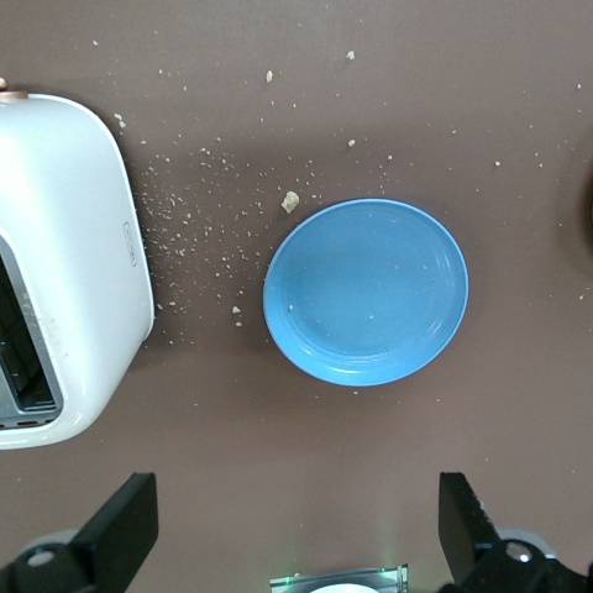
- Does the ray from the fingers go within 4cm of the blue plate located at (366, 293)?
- no
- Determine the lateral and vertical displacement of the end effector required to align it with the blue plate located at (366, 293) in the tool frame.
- 4.6cm right and 4.3cm up
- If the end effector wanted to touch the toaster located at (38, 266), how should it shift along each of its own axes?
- 16.1cm left, 7.3cm up and 12.1cm forward
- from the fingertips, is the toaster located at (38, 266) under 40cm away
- yes
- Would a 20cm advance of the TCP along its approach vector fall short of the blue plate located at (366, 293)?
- yes
